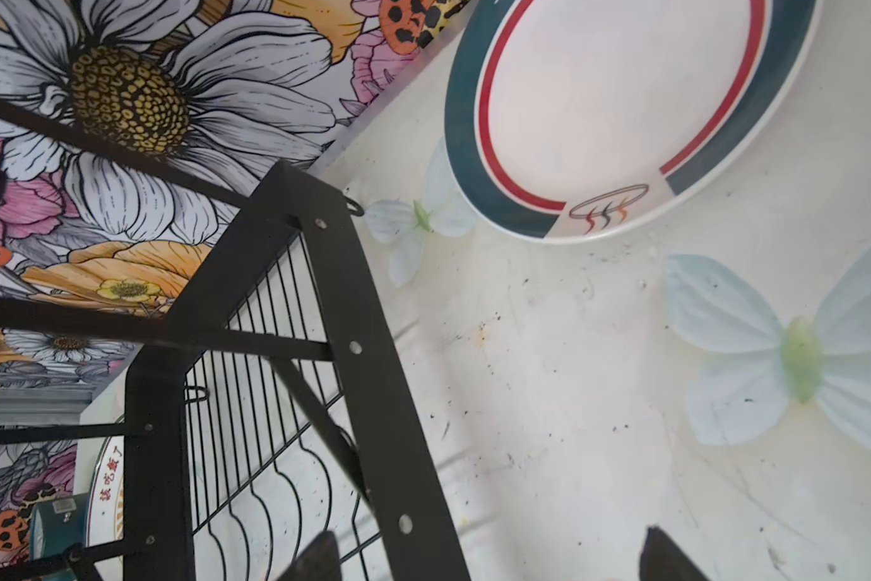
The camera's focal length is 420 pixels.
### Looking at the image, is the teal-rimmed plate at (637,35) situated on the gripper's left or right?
right

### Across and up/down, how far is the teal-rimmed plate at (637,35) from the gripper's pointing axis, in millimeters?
right 84 mm; up 110 mm

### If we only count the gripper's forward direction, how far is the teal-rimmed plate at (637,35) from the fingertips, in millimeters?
207 mm

